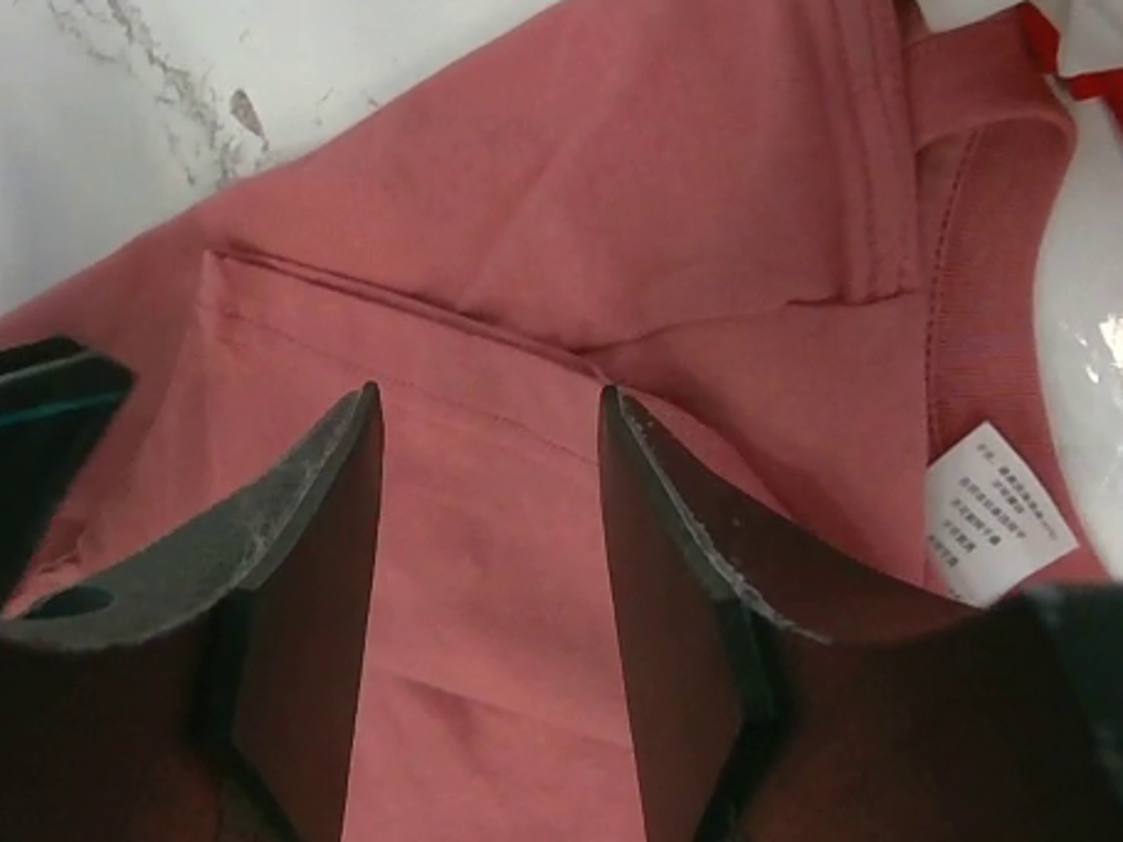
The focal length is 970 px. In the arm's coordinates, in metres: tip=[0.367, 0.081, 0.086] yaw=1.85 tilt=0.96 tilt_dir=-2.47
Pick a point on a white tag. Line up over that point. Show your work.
White tag: pixel (995, 527)
Where the gripper would land: (612, 382)
Gap right in the image ~ 0.069 m
Gap up in the image ~ -0.026 m
Image right, in the arm's axes = (cos(yaw), sin(yaw)) = (cos(1.85), sin(1.85)) = (-0.276, 0.961)
Image up, in the arm's axes = (-sin(yaw), cos(yaw)) = (-0.961, -0.276)
Move = gap right * image right + gap up * image up = 0.069 * (-0.276, 0.961) + (-0.026) * (-0.961, -0.276) = (0.006, 0.073) m
New position = tip + move = (0.367, 0.081) + (0.006, 0.073) = (0.373, 0.154) m
Length of the move = sqrt(0.006**2 + 0.073**2) = 0.073 m
Lined up before moving (within 0.02 m)? 0.073 >= 0.02, so no
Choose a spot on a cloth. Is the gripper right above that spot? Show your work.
Cloth: pixel (744, 198)
Where the gripper would land: (612, 382)
Gap right in the image ~ 0.028 m
Gap up in the image ~ 0.036 m
Image right, in the arm's axes = (cos(yaw), sin(yaw)) = (cos(1.85), sin(1.85)) = (-0.276, 0.961)
Image up, in the arm's axes = (-sin(yaw), cos(yaw)) = (-0.961, -0.276)
Move = gap right * image right + gap up * image up = 0.028 * (-0.276, 0.961) + 0.036 * (-0.961, -0.276) = (-0.042, 0.017) m
New position = tip + move = (0.367, 0.081) + (-0.042, 0.017) = (0.325, 0.098) m
Length of the move = sqrt((-0.042)**2 + 0.017**2) = 0.045 m
Lined up (within 0.02 m)? 0.045 >= 0.02, so no
